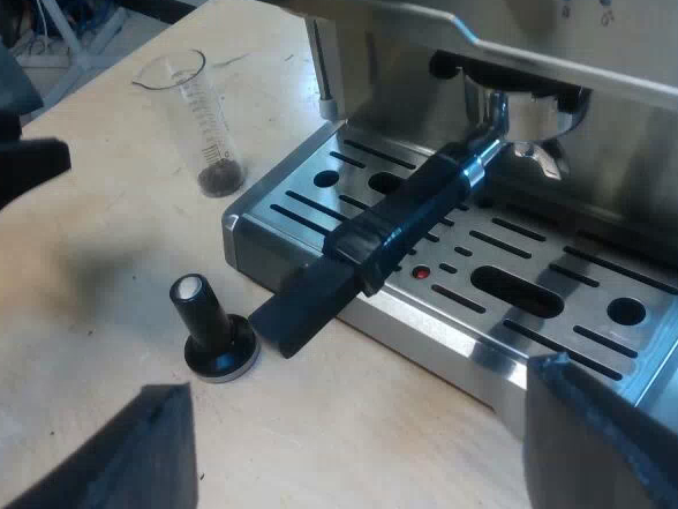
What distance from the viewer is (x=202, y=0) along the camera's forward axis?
2.315 m

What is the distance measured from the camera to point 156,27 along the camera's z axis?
2501mm

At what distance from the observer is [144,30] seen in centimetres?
249.8

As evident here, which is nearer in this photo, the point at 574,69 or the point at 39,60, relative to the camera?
the point at 574,69

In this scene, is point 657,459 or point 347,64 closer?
point 657,459

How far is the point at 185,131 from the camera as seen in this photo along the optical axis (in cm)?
55.0

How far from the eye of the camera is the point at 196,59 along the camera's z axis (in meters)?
0.549

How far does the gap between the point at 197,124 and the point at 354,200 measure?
15.1 centimetres

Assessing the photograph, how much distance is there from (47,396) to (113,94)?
14.87 inches

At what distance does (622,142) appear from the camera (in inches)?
15.00

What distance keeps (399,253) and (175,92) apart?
0.284 meters

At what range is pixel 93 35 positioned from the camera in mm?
2531

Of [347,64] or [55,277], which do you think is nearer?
[347,64]

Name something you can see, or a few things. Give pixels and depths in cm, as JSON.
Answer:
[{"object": "holder", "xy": [406, 217], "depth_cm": 30.9}, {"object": "tray", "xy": [451, 337], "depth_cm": 38.9}, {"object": "tamper", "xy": [211, 331], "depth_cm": 45.1}]

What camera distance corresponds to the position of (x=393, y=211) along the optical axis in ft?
1.018

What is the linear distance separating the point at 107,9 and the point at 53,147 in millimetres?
2424

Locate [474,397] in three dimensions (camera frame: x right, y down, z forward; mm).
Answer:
(82, 86, 423)

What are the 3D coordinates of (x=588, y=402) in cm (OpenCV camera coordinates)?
(3.4, 2.0, 9.5)
